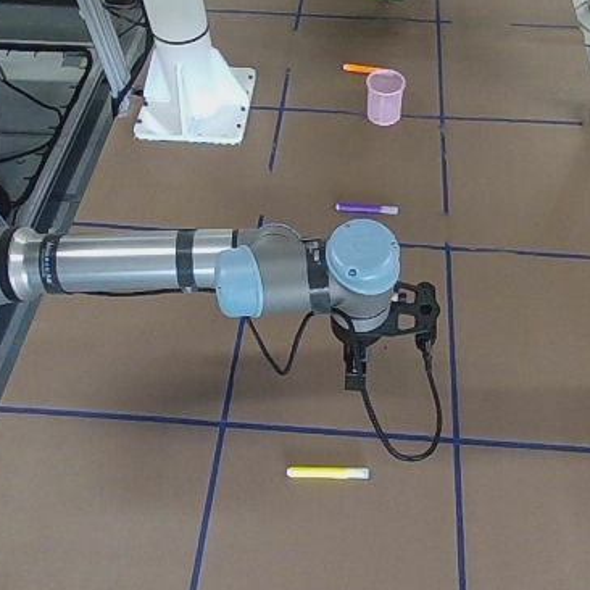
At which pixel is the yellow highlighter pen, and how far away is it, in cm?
(340, 473), 97.2 cm
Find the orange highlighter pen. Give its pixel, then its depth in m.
(347, 66), 1.574 m
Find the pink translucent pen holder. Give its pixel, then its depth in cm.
(384, 94), 139.1 cm
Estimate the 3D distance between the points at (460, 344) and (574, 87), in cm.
82.5
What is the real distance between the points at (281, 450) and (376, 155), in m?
0.714
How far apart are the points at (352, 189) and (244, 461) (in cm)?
63.3
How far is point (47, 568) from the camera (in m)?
0.899
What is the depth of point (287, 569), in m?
0.897
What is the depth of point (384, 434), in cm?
101.1
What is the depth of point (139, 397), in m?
1.055
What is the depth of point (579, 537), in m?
0.923
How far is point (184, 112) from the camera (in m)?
1.391
